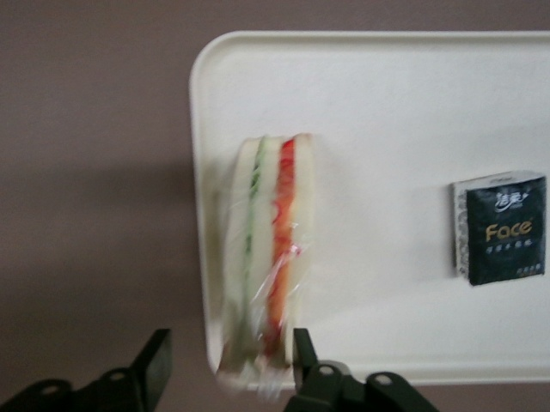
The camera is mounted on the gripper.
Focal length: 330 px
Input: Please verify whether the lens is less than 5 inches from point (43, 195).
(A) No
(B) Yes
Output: (A)
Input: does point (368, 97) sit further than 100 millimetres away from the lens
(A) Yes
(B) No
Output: (A)
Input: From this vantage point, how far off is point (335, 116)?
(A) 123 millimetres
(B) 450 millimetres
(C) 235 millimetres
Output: (C)
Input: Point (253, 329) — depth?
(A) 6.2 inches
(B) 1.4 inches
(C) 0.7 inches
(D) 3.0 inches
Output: (A)
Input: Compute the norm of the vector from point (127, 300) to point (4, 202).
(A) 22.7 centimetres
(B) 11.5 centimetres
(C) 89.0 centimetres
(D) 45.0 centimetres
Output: (B)
